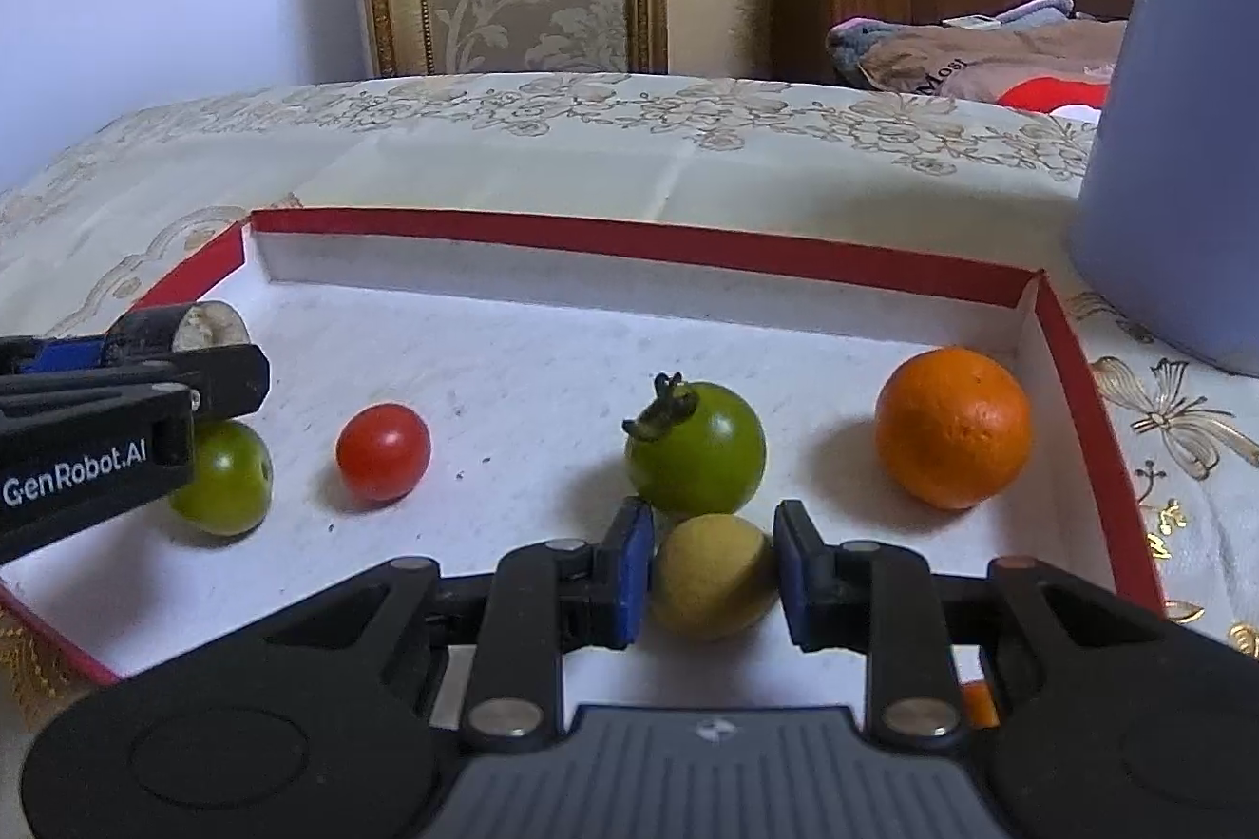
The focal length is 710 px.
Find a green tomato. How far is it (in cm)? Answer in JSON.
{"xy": [694, 453], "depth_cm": 14.0}
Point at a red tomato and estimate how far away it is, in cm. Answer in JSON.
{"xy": [382, 445], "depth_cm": 17.4}
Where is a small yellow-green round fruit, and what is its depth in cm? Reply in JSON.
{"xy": [715, 564], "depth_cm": 12.5}
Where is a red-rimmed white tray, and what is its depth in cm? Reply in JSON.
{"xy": [524, 333], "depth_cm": 24.4}
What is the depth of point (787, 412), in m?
0.21
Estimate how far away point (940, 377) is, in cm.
17.5
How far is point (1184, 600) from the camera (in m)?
0.16
